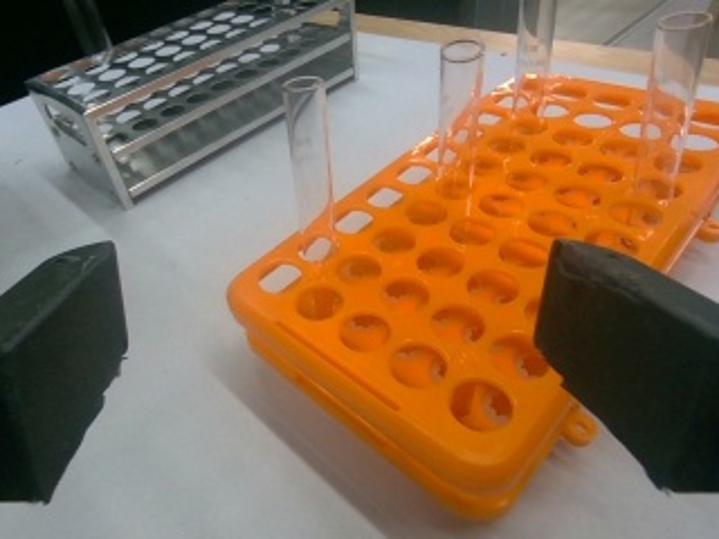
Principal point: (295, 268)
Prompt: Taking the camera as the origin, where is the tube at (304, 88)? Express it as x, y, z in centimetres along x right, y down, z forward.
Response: 0.3, -6.2, 16.6

